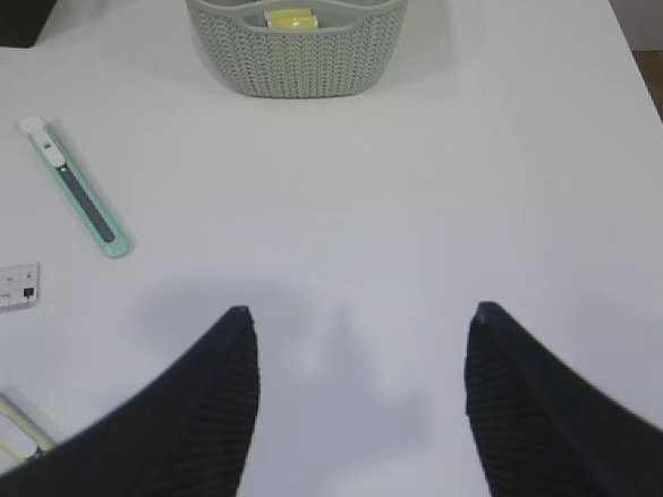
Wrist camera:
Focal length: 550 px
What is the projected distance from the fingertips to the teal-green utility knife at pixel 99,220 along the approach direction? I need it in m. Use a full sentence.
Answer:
Ignoring sideways offset, the teal-green utility knife at pixel 99,220 is ahead of the fingertips along the approach axis by 0.216 meters.
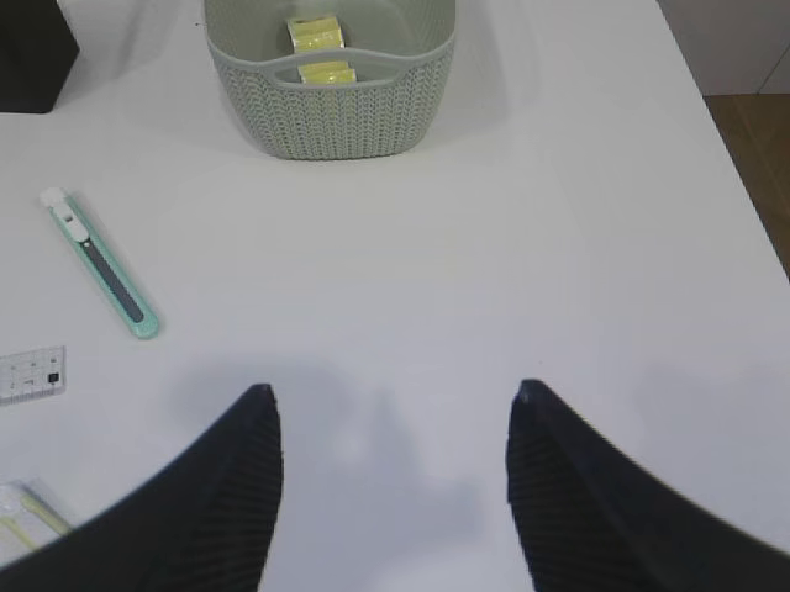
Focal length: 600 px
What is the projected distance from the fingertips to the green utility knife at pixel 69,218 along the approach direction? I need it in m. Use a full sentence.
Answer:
Ignoring sideways offset, the green utility knife is ahead of the fingertips along the approach axis by 0.264 meters.
